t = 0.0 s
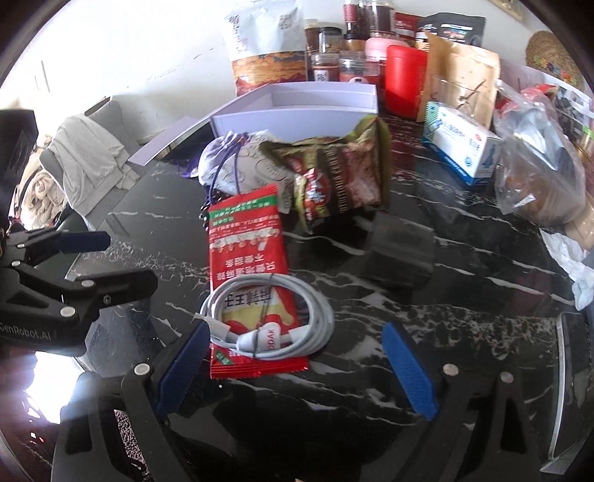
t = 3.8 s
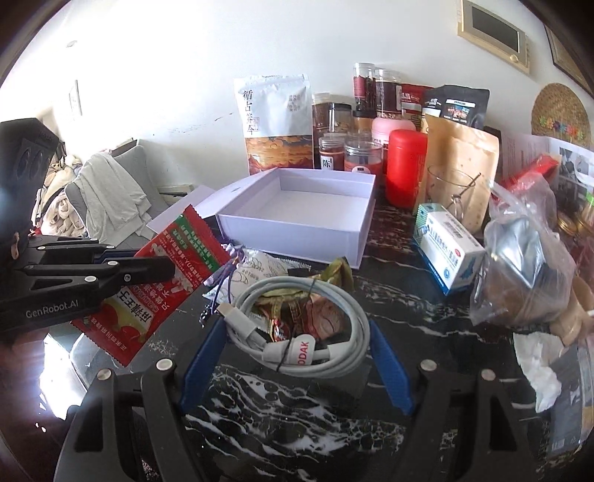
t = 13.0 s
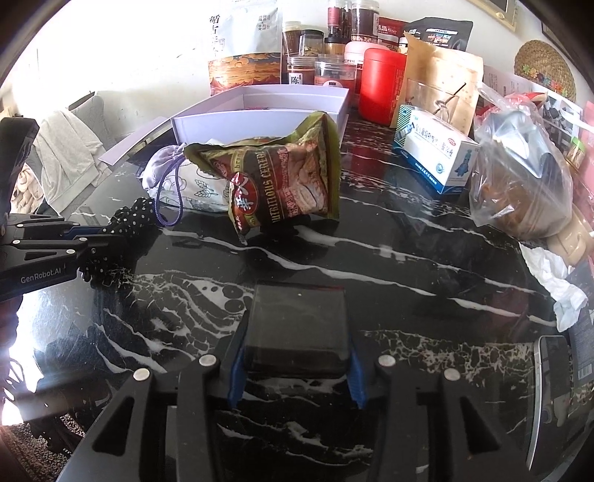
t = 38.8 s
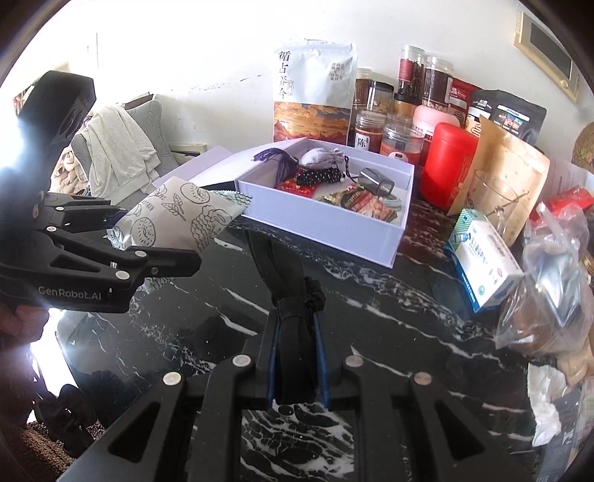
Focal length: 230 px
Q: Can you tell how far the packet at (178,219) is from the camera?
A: 6 in.
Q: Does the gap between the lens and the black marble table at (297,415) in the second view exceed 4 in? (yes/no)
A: Yes.
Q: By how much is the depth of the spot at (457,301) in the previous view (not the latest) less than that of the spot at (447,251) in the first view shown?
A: 1 in.
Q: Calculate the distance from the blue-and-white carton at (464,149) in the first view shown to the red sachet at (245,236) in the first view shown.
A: 11 in.
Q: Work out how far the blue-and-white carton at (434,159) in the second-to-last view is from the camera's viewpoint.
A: 8 in.
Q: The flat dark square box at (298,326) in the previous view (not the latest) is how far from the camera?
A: 4 in.
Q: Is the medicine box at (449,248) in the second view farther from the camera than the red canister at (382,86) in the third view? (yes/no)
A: No.
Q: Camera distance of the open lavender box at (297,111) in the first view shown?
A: 9 in.
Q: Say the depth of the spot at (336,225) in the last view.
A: 10 in.
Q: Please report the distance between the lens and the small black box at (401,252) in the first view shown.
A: 5 in.
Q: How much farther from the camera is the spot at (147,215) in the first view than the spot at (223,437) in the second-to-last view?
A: 6 in.
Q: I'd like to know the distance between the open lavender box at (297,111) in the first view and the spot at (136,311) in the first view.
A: 11 in.
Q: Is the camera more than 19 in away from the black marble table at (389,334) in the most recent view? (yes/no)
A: No.
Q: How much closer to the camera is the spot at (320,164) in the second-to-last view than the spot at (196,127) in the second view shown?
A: 24 in.
